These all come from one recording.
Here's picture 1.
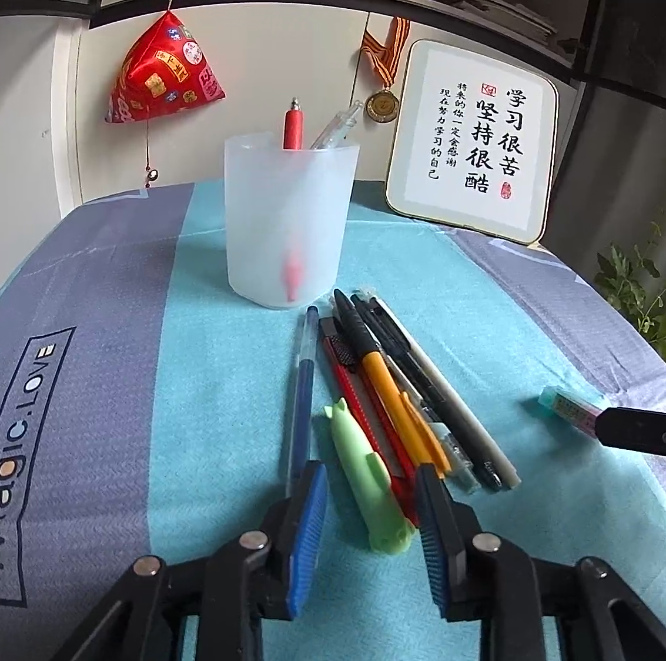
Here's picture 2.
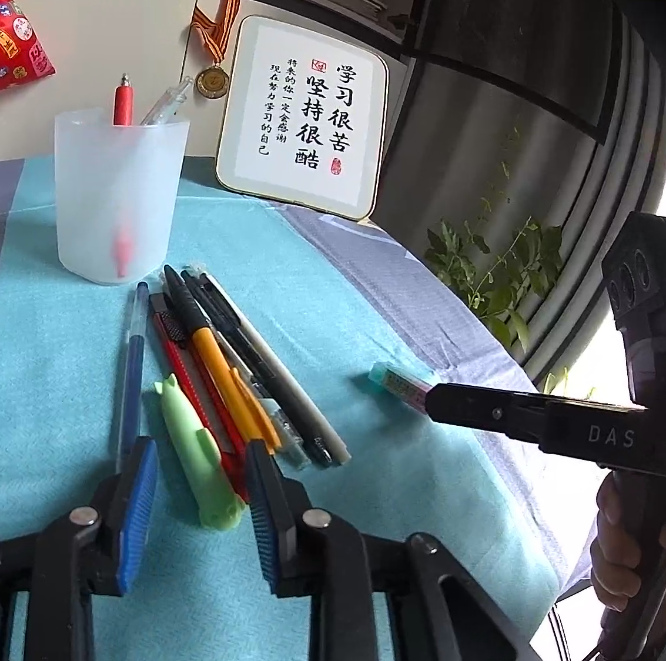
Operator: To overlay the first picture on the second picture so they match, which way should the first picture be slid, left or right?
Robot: Left.
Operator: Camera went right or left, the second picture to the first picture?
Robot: Left.
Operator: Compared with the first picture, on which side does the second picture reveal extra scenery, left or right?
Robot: Right.
